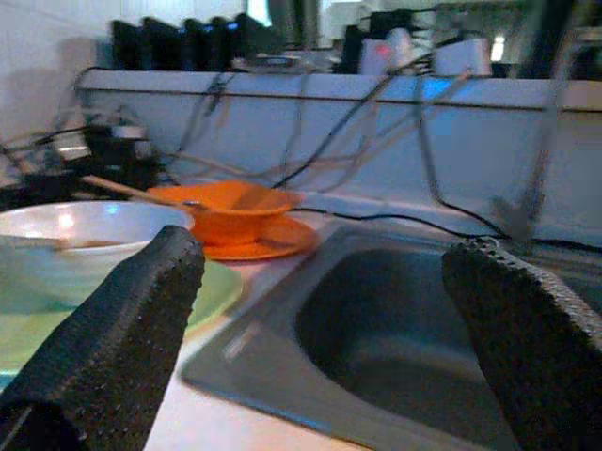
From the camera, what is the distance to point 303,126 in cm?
62.3

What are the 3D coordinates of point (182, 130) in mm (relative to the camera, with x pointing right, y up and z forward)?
(-228, 177, 725)

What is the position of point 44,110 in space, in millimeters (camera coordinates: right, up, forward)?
(-507, 220, 738)

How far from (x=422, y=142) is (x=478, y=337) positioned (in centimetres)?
51.4

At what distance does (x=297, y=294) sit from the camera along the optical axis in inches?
14.25

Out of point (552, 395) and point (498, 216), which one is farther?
point (498, 216)

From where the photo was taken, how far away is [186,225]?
0.308 m

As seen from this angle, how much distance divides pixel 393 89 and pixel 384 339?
1.189ft

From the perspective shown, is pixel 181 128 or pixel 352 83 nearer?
pixel 352 83

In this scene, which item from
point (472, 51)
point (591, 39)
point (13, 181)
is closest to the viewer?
point (591, 39)

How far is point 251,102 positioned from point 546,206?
0.489 m

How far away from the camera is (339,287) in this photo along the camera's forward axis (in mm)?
455

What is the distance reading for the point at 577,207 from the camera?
0.522 metres

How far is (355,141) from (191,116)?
0.321 m

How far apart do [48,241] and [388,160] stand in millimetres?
475

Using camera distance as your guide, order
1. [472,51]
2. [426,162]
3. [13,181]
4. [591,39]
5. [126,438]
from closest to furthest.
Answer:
1. [126,438]
2. [591,39]
3. [472,51]
4. [426,162]
5. [13,181]

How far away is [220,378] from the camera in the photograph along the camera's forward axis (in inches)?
9.32

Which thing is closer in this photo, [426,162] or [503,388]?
[503,388]

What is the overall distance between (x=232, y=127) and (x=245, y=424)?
558 mm

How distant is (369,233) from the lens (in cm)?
56.0

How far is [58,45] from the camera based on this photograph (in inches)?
29.33

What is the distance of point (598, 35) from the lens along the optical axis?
0.302 m

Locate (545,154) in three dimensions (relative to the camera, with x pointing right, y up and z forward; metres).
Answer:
(0.309, 0.085, 0.474)
